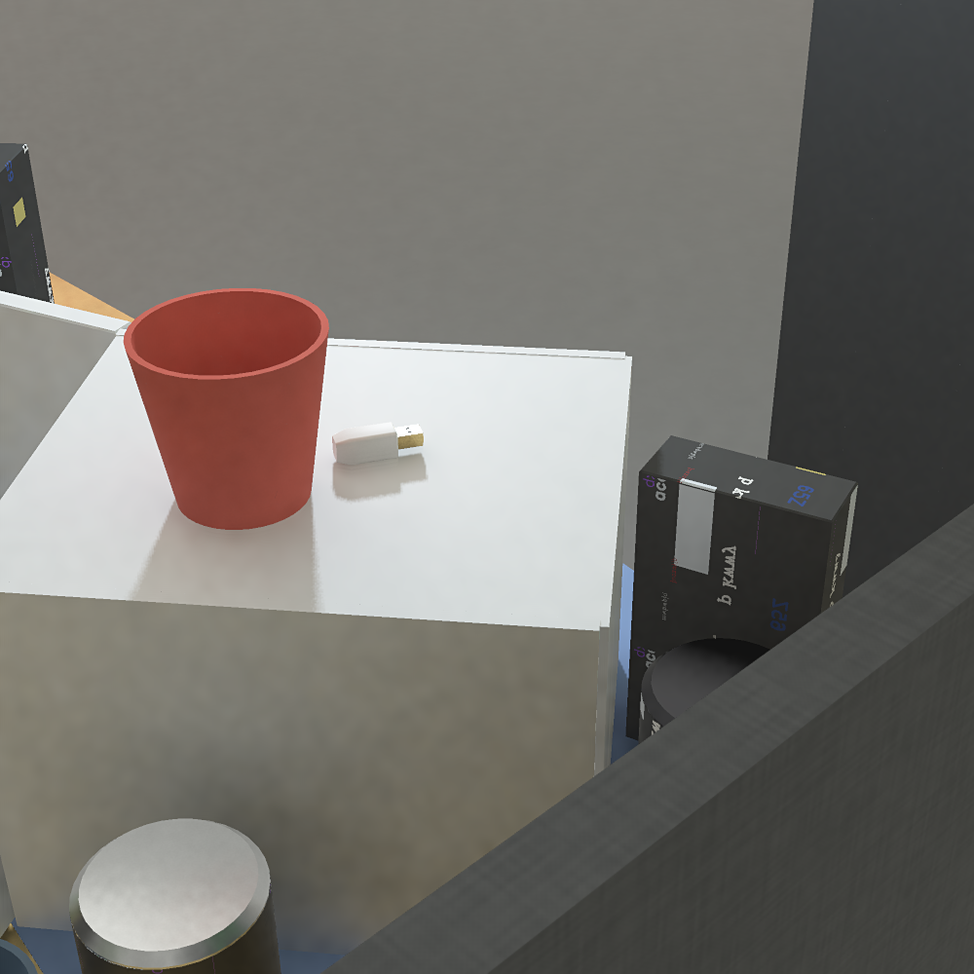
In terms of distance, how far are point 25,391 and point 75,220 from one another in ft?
9.863

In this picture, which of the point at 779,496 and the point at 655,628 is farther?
the point at 655,628

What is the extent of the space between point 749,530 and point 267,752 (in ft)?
0.785

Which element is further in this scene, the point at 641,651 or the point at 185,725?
the point at 641,651

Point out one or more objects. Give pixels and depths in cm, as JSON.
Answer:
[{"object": "cup", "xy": [235, 421], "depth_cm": 60.3}]

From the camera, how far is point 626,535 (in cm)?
255.5

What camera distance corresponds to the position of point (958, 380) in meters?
1.989

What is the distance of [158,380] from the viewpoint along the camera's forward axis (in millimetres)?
597

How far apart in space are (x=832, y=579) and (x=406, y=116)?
3.778 meters

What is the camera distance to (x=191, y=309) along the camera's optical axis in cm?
65.2

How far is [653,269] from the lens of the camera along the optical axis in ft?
11.295

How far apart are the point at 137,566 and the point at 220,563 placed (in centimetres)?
3.3

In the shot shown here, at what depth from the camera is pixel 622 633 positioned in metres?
0.886

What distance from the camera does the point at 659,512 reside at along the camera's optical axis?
0.731 metres

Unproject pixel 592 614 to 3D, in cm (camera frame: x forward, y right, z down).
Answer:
(58.9, 4.0, 4.8)

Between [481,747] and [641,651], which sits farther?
[641,651]

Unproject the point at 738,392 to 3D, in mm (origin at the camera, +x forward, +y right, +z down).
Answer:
(2963, 478, -180)

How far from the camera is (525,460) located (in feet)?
2.247
